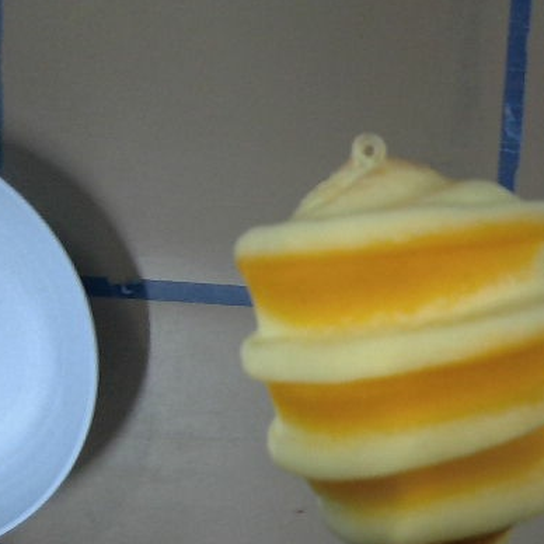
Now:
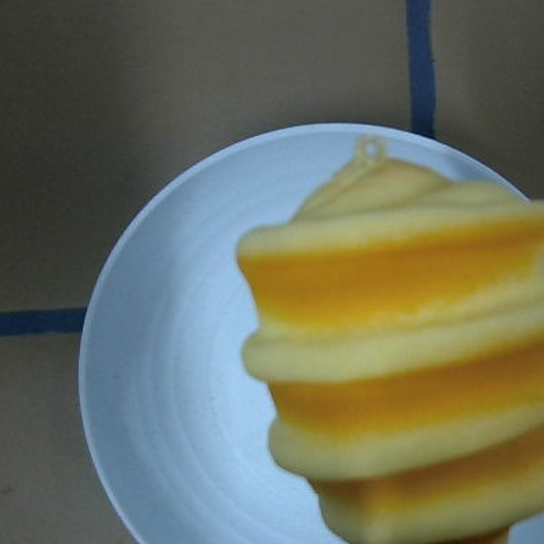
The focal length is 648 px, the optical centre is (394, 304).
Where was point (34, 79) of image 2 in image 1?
out of view
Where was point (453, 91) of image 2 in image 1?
[19, 112]
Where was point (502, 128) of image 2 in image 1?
[58, 147]
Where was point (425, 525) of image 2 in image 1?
moved
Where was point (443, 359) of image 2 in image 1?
moved
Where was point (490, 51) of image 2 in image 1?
[50, 83]
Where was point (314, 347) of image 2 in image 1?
moved
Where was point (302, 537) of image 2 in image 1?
out of view
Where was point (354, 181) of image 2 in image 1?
moved
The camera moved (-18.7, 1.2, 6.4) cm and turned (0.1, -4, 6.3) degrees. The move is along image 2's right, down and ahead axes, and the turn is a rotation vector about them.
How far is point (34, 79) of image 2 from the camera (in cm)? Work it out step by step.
Same point in image 1: out of view, so can't triangulate
Depth ≈ 25.9 cm
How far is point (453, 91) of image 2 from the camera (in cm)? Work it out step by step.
Same point in image 1: (19, 112)
Lens distortion: small
With the camera's turn undone = (19, 112) rotated by (-0.1, 4, -6.3) degrees = (60, 159)
Parallax in x = 60 − 453 = -393 px
Pixels from centre = 60 − 394 = -334 px
Depth = (focal length × move right − pixels from centre × move ahead) ÷ parallax = (648 × (-18.7) − (-334) × 6.4) ÷ (-393) = (-12117.6 − (-2137.6)) ÷ (-393) = -9980 ÷ (-393) = 25.4 cm
